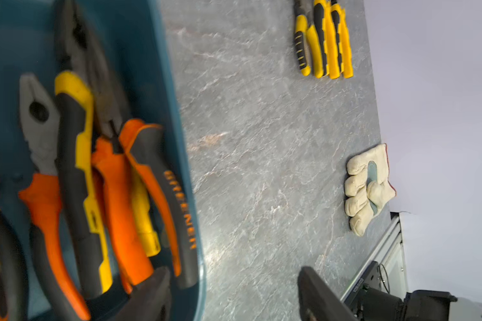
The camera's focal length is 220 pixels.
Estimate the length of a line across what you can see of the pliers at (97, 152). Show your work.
Physical size ≈ 6.0 cm
Edges: (57, 166), (161, 130)
Size in the image = √((161 − 57)² + (166 − 130)²) = 110 px
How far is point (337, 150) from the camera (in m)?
0.401
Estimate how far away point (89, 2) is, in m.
0.143
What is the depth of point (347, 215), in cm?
41.2
